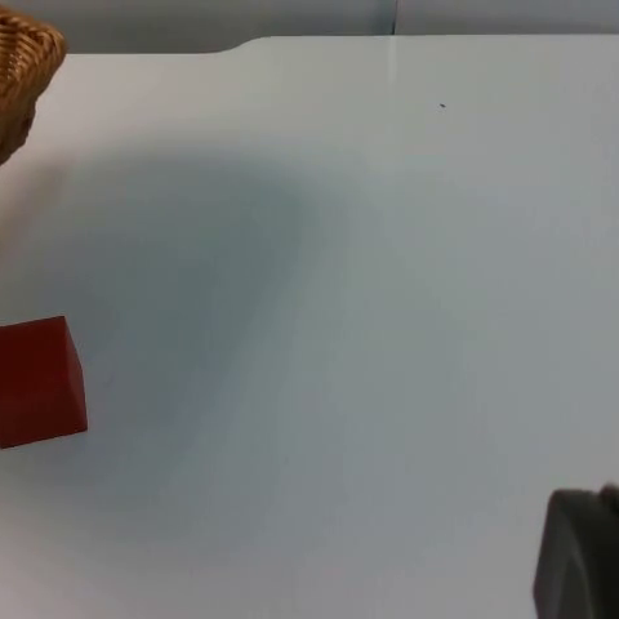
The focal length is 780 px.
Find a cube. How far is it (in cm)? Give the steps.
Location: (32, 379)
Edges: (16, 324), (40, 440)
Span in pixels = √((40 - 16)² + (440 - 324)²) = 118 px
Actual span ≈ 6.7 cm
Distance = focal length × actual span / span in pixels = 780 × 6.7 / 118 = 44.3 cm
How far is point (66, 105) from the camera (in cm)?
67.0
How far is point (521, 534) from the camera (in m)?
0.41
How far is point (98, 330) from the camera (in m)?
0.50
